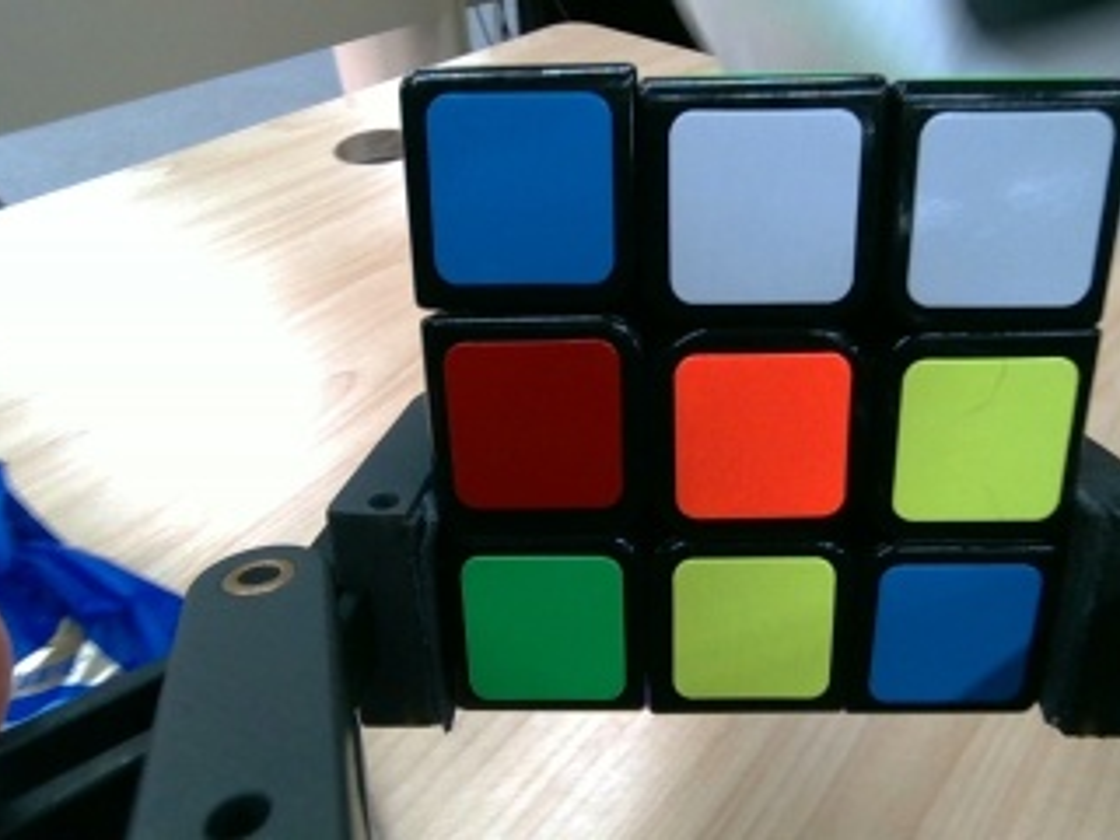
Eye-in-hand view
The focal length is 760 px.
* **the puzzle cube width (real):** 6.3 cm
